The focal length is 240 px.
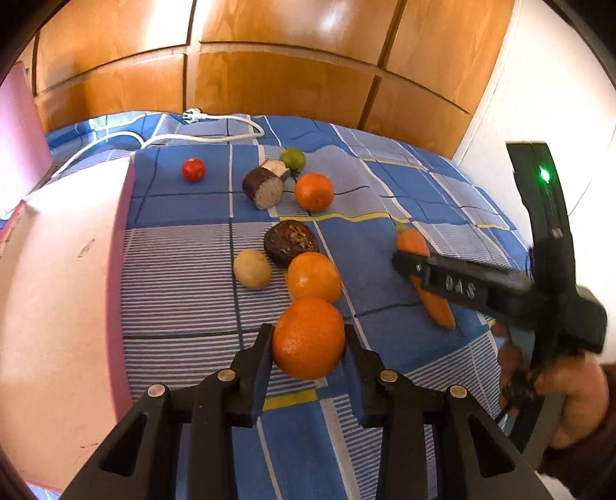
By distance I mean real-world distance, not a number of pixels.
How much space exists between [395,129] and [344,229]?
18.14 inches

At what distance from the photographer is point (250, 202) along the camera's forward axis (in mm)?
226

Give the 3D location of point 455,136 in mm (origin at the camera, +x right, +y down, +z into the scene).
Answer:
(465, -410, 544)

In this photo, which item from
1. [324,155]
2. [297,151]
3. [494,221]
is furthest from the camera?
[494,221]

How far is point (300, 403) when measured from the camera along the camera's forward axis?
4.63 inches

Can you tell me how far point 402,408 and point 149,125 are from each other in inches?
19.06

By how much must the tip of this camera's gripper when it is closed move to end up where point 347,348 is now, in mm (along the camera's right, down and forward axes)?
(19, 2, -29)

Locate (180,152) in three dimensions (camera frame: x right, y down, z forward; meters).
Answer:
(-0.156, -0.144, 0.239)

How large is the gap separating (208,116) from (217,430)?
467mm

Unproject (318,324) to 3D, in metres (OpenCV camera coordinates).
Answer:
(0.006, 0.025, 0.103)

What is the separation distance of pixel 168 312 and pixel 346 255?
148 millimetres

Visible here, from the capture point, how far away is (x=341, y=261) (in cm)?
19.8

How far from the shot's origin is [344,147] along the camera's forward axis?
1.198 ft

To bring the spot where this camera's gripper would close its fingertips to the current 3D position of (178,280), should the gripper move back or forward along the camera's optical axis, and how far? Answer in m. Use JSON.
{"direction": "forward", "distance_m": 0.021}

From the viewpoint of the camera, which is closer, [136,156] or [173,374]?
[173,374]

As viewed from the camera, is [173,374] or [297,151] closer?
[173,374]

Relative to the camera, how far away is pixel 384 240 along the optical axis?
0.23m

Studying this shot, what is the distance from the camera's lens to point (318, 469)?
0.09 meters

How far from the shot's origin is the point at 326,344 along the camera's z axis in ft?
0.33

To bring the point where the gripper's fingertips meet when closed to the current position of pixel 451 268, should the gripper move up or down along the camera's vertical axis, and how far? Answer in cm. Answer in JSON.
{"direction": "up", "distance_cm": 3.4}

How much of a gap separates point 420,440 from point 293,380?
0.299ft

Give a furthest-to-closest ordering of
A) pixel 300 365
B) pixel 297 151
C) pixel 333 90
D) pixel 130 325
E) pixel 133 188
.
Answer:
pixel 333 90 → pixel 297 151 → pixel 133 188 → pixel 130 325 → pixel 300 365

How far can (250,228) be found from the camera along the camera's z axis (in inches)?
7.95

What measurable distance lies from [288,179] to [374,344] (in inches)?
8.15

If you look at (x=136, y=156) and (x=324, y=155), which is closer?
(x=136, y=156)

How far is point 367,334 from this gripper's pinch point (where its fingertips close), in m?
0.05

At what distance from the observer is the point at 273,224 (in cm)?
21.3
